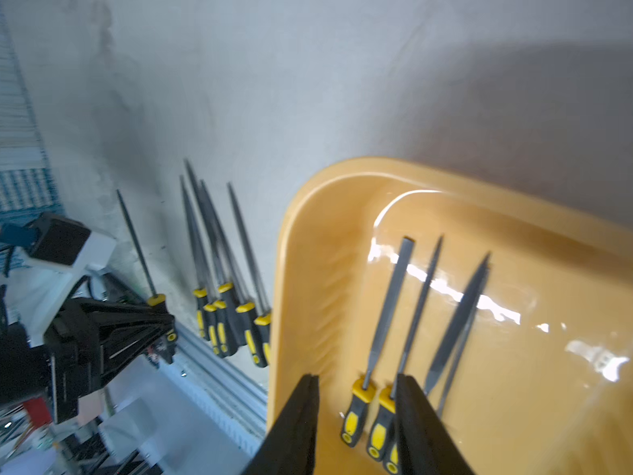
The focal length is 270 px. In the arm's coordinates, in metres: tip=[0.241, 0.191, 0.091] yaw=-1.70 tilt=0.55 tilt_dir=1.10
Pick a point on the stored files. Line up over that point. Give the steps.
Stored files: at (386, 309)
Spot straight below the gripper: (425, 297)
Error right in the picture ≈ -0.023 m
Error up in the picture ≈ -0.014 m
Picture right, in the arm's axes = (cos(yaw), sin(yaw)) = (cos(-1.70), sin(-1.70)) = (-0.129, -0.992)
Picture up, in the arm's axes = (-sin(yaw), cos(yaw)) = (0.992, -0.129)
Move = error right * picture right + error up * picture up = -0.023 * (-0.129, -0.992) + (-0.014) * (0.992, -0.129) = (-0.011, 0.025) m
Target = tip + move = (0.241, 0.191) + (-0.011, 0.025) = (0.230, 0.216) m
Distance to move = sqrt((-0.011)^2 + 0.025^2) = 0.027 m
Already lined up (within 0.02 m)? 0.027 >= 0.02, so no
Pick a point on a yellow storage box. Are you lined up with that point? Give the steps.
Yellow storage box: at (601, 300)
Spot straight below the gripper: (425, 297)
Error right in the picture ≈ 0.077 m
Error up in the picture ≈ 0.019 m
Picture right, in the arm's axes = (cos(yaw), sin(yaw)) = (cos(-1.70), sin(-1.70)) = (-0.129, -0.992)
Picture up, in the arm's axes = (-sin(yaw), cos(yaw)) = (0.992, -0.129)
Move = error right * picture right + error up * picture up = 0.077 * (-0.129, -0.992) + 0.019 * (0.992, -0.129) = (0.009, -0.079) m
Target = tip + move = (0.241, 0.191) + (0.009, -0.079) = (0.250, 0.112) m
Distance to move = sqrt(0.009^2 + (-0.079)^2) = 0.080 m
Lined up (within 0.02 m)? 0.080 >= 0.02, so no
